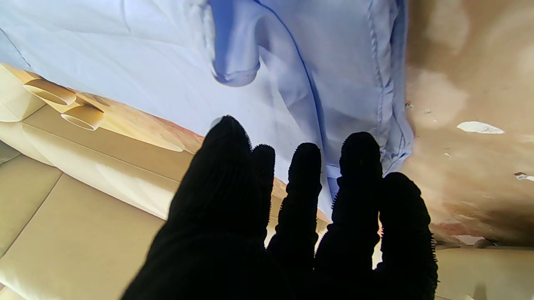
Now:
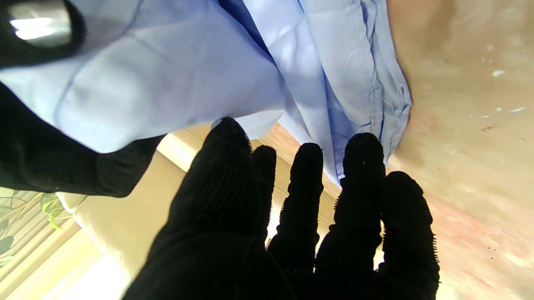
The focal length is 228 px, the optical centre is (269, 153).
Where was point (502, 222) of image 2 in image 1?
hidden
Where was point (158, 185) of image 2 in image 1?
[92, 219]
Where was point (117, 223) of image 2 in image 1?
[48, 270]
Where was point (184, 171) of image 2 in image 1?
[120, 198]
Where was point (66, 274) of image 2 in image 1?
out of view
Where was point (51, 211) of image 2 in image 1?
out of view
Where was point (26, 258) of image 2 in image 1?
out of view
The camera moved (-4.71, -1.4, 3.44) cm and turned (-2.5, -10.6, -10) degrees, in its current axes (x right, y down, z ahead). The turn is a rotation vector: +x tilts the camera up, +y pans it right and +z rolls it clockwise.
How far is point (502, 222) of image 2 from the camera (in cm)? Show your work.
In image 1: hidden, so can't triangulate
Depth by eye: about 16.2 cm
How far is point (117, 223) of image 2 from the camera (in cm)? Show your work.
In image 1: (48, 270)
Lens distortion: small
Corrected for the turn = (48, 270) rotated by (2.5, 10.6, 10) degrees = (108, 212)
Shift in y = 212 - 223 = -11 px
Pixels from centre = 212 - 153 = 59 px
Depth = (focal length * move down - pixels from centre * move ahead) / shift = (228 * (-1.4) - 59 * 3.44) / (-11) = (-319.2 - 202.96) / (-11) = -522.16 / (-11) = 47.5 cm
